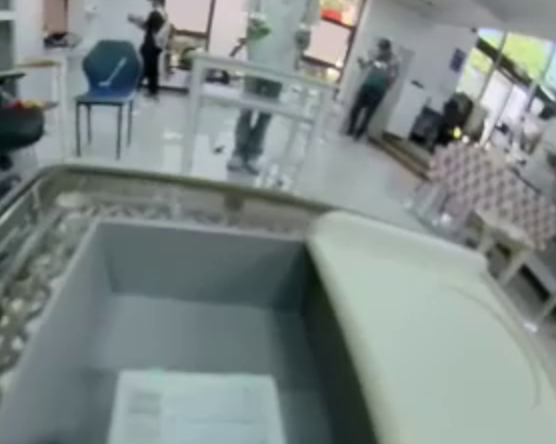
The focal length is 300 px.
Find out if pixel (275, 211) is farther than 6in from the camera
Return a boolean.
True
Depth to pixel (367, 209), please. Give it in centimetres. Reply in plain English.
Measured from the camera, pixel (367, 209) is 271.3cm away.
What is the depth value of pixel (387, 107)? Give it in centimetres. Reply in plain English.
The z-distance from the camera to pixel (387, 107) is 610.6cm.
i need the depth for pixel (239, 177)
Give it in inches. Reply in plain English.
Pixel (239, 177) has a depth from the camera of 93.7in.
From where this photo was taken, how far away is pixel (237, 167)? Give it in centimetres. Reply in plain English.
Seen from the camera, pixel (237, 167) lies at a depth of 250.8cm.
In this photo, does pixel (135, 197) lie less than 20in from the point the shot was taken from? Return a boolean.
True
